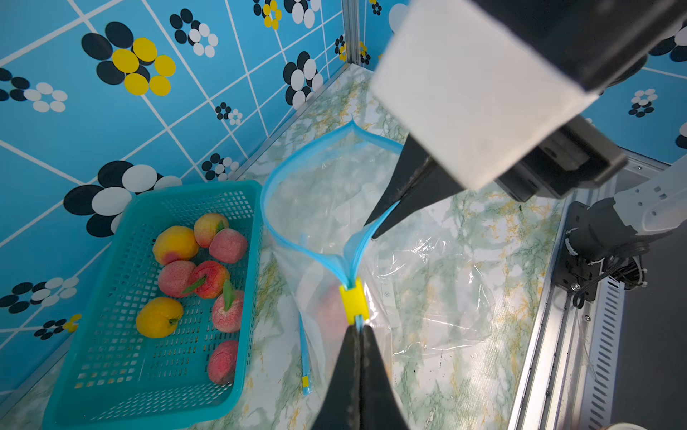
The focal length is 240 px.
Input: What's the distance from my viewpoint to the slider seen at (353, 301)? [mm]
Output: 99
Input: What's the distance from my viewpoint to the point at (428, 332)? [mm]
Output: 444
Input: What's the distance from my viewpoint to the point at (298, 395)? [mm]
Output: 404
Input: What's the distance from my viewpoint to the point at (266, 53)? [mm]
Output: 577
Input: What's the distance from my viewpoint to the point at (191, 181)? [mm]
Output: 561
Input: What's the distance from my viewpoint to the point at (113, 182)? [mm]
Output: 435
